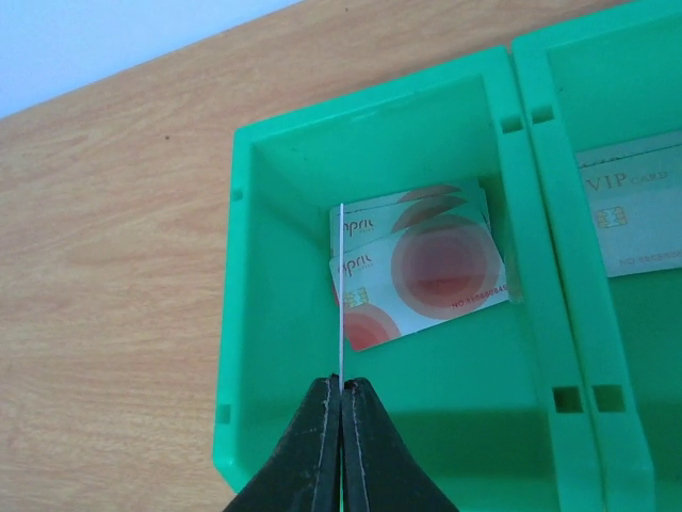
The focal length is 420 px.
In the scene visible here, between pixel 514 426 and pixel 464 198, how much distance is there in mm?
109

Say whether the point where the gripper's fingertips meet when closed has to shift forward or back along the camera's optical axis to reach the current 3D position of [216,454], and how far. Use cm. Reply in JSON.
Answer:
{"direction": "forward", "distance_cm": 5.0}

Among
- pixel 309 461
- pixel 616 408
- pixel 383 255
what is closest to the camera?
pixel 309 461

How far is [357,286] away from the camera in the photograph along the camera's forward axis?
222mm

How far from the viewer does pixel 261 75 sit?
0.319 m

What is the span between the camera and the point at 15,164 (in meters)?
0.424

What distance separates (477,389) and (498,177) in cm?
10.5

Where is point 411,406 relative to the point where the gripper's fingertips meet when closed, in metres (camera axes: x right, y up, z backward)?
(0.034, -0.039, -0.103)

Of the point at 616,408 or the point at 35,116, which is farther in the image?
the point at 35,116

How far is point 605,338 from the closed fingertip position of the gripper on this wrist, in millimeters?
73

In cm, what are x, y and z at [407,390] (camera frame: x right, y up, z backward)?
(3.3, -6.6, -20.1)

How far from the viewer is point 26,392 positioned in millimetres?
310

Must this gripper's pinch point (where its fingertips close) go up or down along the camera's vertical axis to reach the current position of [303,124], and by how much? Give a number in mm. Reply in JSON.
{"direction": "up", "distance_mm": 89}

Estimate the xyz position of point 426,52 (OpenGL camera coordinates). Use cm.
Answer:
(5.6, 12.7, -26.5)

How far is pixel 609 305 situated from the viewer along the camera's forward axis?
0.112 metres

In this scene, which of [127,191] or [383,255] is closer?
[383,255]

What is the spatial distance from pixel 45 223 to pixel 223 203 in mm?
197

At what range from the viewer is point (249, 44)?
337 mm

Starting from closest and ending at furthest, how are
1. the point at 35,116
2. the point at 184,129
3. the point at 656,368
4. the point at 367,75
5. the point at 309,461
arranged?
the point at 309,461, the point at 656,368, the point at 367,75, the point at 184,129, the point at 35,116

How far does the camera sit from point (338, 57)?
0.293m

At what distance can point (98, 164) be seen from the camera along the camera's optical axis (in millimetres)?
366

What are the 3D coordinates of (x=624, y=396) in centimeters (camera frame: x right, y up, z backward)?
(7.3, -3.6, -10.5)

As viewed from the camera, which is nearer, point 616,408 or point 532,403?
point 616,408

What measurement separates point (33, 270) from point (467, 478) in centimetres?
37.1

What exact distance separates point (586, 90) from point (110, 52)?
0.407 m

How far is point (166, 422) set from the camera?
0.253m
